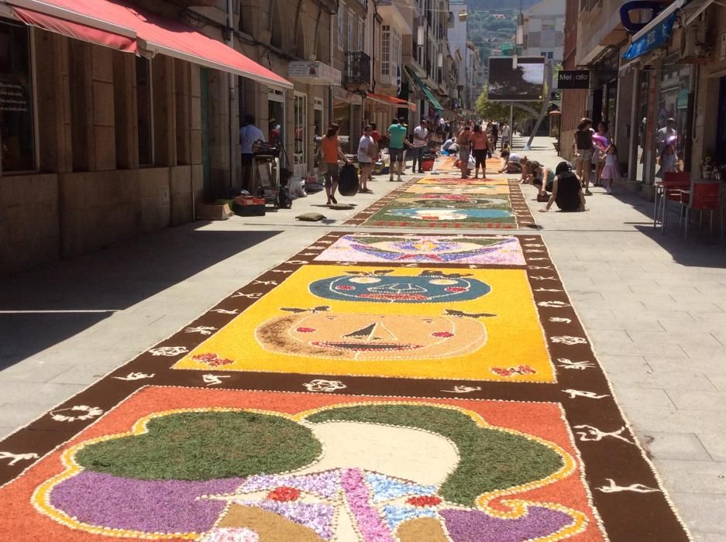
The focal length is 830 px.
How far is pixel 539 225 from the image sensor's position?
13.4 metres

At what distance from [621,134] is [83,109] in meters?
17.2

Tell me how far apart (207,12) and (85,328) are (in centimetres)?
984

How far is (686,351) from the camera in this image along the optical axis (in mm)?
5750

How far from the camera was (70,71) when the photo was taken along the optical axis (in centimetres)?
1014

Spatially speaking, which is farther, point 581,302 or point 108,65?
point 108,65

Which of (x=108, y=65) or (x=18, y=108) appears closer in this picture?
(x=18, y=108)

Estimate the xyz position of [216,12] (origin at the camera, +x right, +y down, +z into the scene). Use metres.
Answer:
(-2.71, -4.78, 15.28)

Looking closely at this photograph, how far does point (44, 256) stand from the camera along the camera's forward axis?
9.31 metres

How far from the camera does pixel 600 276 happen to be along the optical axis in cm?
876

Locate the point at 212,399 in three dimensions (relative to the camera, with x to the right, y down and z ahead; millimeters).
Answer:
(-850, 725, 4668)

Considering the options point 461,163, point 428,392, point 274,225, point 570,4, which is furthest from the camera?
point 570,4

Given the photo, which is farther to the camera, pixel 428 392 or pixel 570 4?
pixel 570 4

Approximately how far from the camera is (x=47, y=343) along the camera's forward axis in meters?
5.90

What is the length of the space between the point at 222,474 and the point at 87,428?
38.8 inches

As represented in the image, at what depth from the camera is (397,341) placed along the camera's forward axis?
238 inches

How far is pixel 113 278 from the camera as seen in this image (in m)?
8.59

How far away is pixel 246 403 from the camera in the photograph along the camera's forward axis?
4.59 metres

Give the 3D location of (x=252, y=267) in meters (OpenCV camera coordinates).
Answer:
(-1.25, -0.04, 9.29)

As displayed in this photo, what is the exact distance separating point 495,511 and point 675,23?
1033 cm

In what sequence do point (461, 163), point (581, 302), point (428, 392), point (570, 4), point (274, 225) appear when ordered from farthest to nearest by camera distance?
point (570, 4) > point (461, 163) > point (274, 225) > point (581, 302) > point (428, 392)

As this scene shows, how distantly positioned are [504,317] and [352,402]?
8.39ft

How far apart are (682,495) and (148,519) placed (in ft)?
7.17
